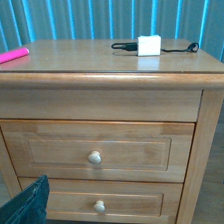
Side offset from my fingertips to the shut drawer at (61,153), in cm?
12.0 cm to the left

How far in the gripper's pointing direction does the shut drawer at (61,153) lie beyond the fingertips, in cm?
28.7 cm

